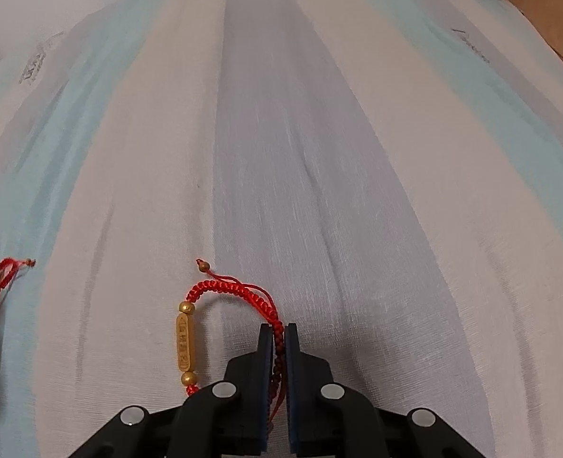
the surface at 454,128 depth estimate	9.8 inches
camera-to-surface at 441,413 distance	4.7 inches
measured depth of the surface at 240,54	13.2 inches
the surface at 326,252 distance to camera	7.0 inches
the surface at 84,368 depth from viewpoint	5.4 inches
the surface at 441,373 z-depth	5.2 inches
